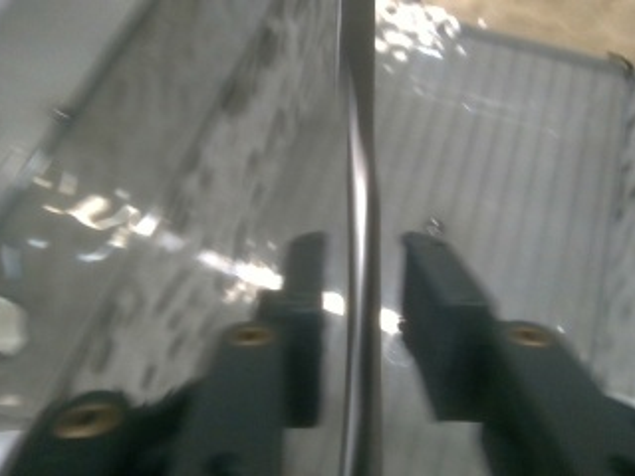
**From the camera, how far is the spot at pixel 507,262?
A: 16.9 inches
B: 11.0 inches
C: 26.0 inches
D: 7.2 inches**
D

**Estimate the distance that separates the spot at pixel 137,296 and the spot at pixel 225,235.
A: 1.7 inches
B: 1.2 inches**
A

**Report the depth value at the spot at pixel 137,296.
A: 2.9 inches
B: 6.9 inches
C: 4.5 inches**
B

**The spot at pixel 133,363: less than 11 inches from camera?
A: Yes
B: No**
A

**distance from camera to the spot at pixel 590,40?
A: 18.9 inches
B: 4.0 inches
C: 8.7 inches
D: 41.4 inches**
C

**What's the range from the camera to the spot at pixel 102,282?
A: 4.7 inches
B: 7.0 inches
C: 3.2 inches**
B

